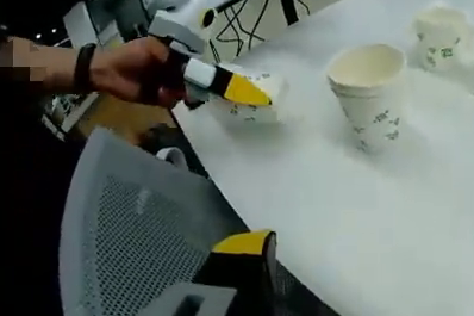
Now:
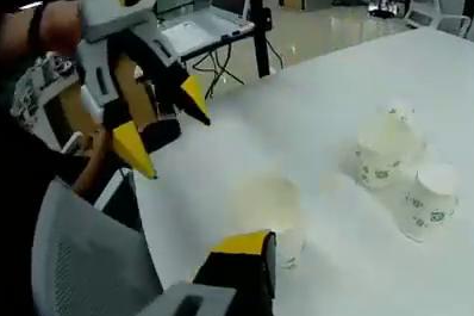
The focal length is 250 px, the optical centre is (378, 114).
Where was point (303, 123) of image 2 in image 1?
[352, 42]
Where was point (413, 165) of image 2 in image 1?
[468, 50]
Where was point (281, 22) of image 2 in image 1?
hidden
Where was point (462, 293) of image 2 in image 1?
out of view
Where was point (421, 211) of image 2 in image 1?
out of view
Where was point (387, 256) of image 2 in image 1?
out of view
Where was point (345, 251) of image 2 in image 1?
[434, 122]
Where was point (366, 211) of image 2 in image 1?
[440, 89]
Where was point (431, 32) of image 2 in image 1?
out of view
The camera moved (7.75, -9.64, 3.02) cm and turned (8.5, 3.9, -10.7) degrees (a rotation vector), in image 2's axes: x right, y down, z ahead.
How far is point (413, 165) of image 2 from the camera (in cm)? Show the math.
In image 1: (468, 50)
Lens distortion: too large to triangulate
Estimated depth ≈ 38.7 cm
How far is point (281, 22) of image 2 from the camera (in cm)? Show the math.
In image 1: hidden, so can't triangulate
Estimated depth ≈ 361.7 cm
